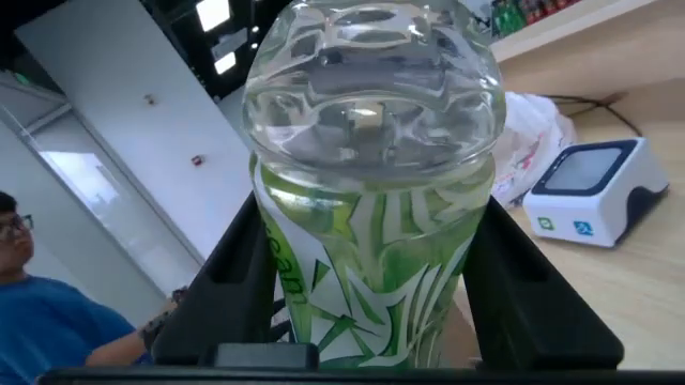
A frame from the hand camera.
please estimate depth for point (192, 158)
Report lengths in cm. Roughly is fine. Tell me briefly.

I'd say 340 cm.

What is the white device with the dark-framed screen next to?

It is next to a crumpled white plastic bag.

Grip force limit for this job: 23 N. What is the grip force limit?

23 N

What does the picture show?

A gripper holds a clear bottle with a green and white label near a wooden counter with a white device and a plastic bag, while a person in glasses stands at the left.

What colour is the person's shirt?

Blue

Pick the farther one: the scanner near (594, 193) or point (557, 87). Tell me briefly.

Farther: point (557, 87)

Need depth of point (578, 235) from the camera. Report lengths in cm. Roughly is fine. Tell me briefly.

Estimated at 38 cm.

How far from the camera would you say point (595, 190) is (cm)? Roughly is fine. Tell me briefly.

About 35 cm.

